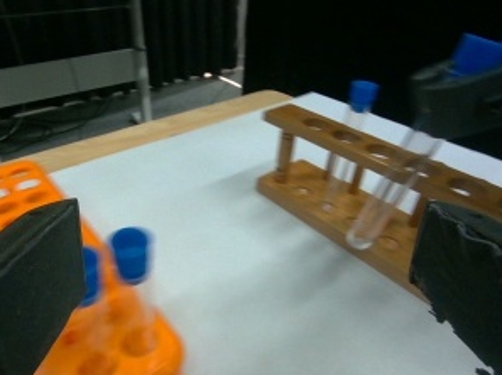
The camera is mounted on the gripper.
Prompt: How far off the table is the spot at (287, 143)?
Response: ~58 mm

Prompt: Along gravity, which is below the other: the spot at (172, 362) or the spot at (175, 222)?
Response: the spot at (175, 222)

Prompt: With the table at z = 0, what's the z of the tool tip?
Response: ~139 mm

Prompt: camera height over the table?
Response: ~212 mm

